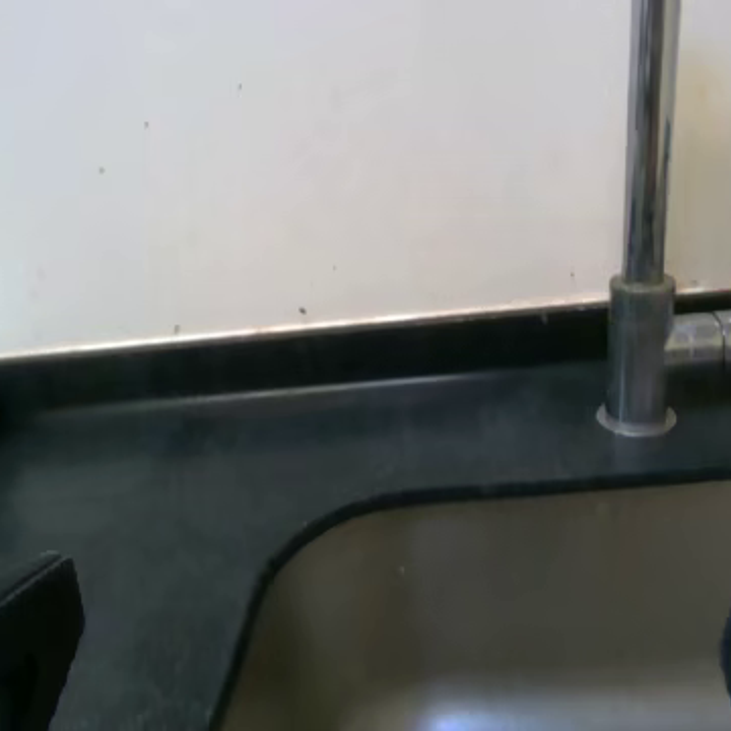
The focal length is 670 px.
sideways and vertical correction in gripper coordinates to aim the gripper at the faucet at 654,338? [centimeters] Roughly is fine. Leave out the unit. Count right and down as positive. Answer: (+14, +9)
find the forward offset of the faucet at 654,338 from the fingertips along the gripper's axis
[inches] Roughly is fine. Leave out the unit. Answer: 11
